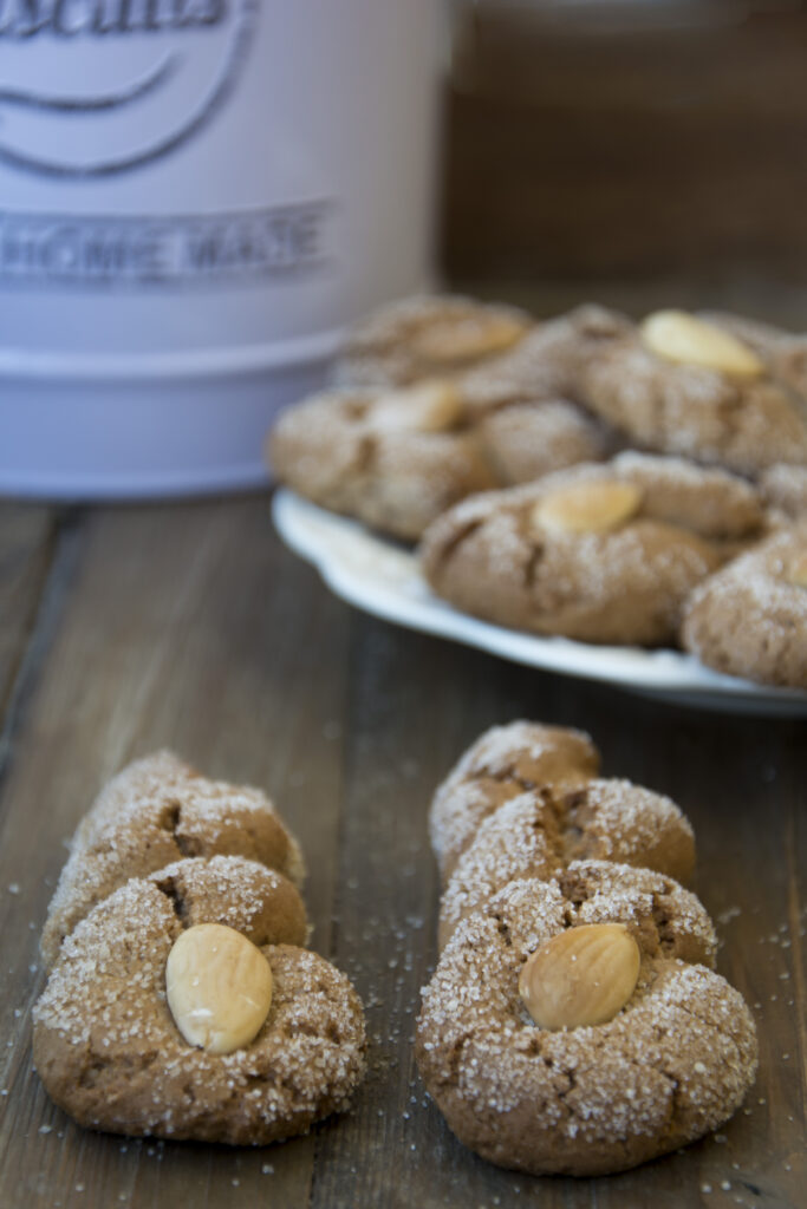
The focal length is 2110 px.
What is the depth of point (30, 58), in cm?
47.9
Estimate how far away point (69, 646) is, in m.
0.479
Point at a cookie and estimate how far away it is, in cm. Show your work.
Pixel: (592, 548)
Edges: (424, 574), (763, 518)
Span in pixels = √((763 - 424)² + (574 - 518)²) = 344 px
Actual span ≈ 6.9 cm
Distance = focal length · actual span / span in pixels = 2110 · 6.9 / 344 = 42.3 cm
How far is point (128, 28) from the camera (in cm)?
48.0
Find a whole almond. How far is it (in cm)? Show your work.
Pixel: (217, 988)
Edges: (206, 923), (230, 1052)
Span in pixels = √((230 - 206)² + (1052 - 923)²) = 131 px
Actual span ≈ 2.0 cm
Distance = focal length · actual span / span in pixels = 2110 · 2.0 / 131 = 32.2 cm
